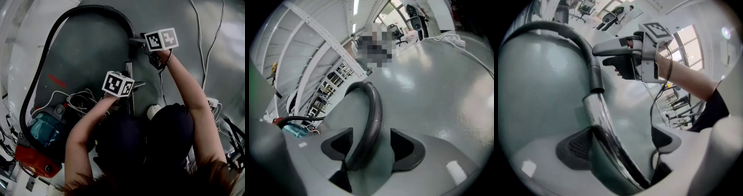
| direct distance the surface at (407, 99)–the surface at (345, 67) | 389 centimeters |
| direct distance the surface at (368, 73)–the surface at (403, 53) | 117 centimeters |
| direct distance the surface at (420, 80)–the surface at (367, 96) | 20 centimeters |
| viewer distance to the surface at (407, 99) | 13 centimeters |
